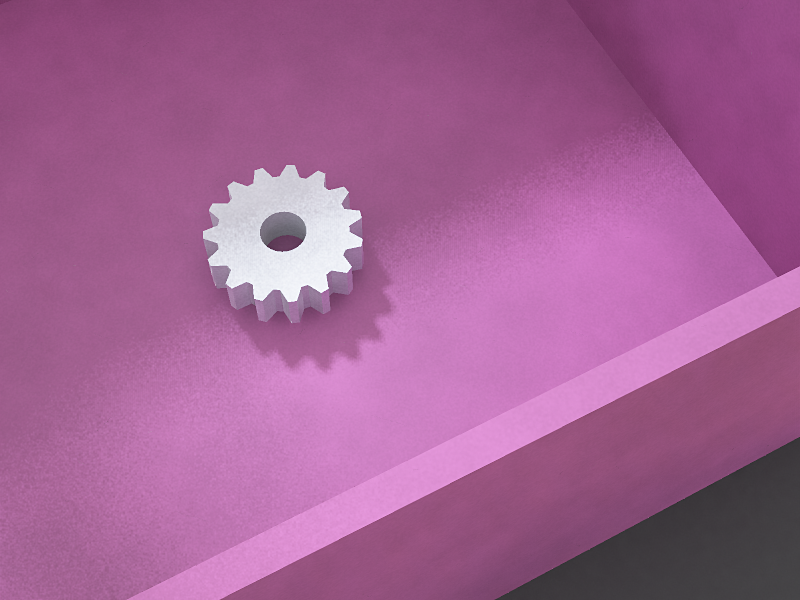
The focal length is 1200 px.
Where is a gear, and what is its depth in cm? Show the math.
Location: (287, 270)
Endpoints: (205, 247), (362, 240)
Span in the image = sqrt((362 - 205)^2 + (247 - 240)^2) = 157 px
True span: about 4.6 cm
Depth = focal length * true span / span in the image = 1200 * 4.6 / 157 = 35.2 cm
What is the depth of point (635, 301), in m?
0.35
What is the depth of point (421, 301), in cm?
35.5
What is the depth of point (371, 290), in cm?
35.7
